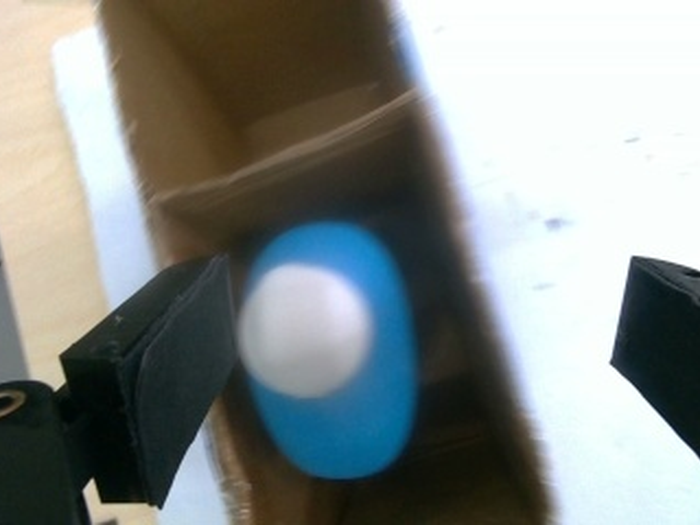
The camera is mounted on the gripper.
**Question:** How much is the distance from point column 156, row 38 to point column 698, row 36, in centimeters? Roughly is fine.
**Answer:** It comes to 33 centimeters.

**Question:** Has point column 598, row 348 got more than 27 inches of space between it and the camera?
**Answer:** No.

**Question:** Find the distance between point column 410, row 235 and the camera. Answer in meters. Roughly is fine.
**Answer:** Somewhere near 0.31 meters.

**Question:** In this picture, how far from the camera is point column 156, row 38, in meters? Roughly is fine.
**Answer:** Roughly 0.21 meters from the viewpoint.

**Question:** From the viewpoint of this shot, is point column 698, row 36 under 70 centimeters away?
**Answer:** Yes.

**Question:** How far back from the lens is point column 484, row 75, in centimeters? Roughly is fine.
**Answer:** 32 centimeters, roughly.

